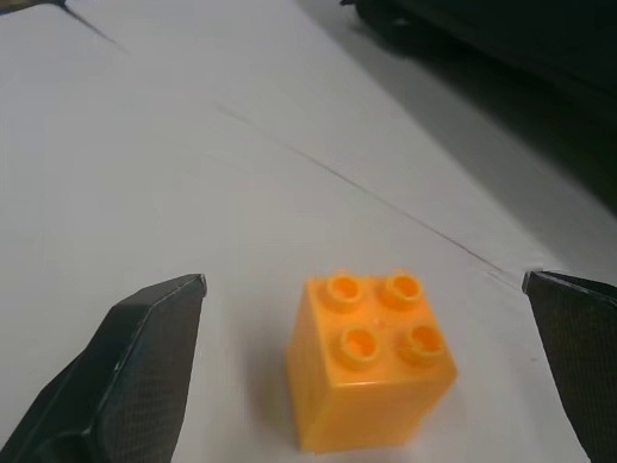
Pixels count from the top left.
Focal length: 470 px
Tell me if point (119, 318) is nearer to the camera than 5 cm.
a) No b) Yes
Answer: a
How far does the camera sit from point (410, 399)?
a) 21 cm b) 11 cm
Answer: b
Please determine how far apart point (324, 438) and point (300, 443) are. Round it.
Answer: 1 cm.
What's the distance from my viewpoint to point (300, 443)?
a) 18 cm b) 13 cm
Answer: b
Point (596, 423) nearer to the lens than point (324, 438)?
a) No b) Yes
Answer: b
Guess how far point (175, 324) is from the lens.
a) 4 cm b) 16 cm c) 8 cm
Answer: c
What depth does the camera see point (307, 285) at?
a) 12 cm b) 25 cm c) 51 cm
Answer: a
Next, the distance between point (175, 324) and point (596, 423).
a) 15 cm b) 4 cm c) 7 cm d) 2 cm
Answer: c
